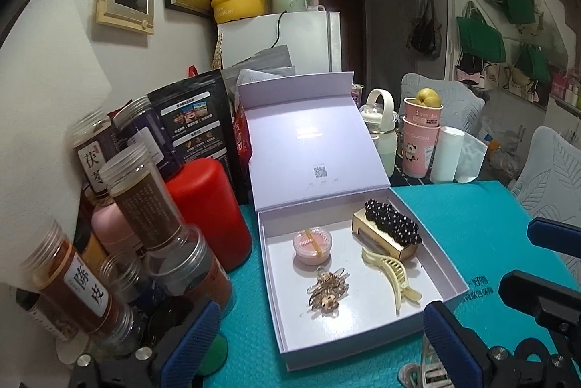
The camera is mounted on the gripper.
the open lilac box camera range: 0.28 m
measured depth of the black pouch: 0.32 m
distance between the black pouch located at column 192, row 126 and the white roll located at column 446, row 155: 0.50 m
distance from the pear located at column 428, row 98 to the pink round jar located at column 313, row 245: 0.37 m
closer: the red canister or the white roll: the red canister
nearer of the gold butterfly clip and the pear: the gold butterfly clip
